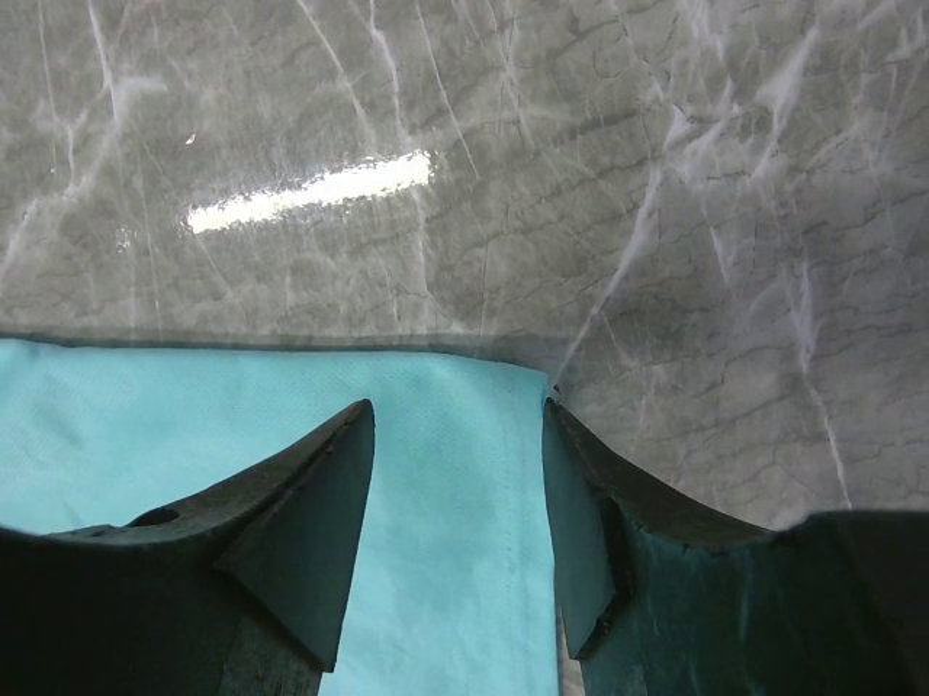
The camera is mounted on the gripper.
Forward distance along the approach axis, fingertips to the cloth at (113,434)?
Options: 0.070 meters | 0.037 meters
0.037 meters

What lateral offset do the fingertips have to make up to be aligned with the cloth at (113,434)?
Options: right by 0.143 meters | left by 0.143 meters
left by 0.143 meters

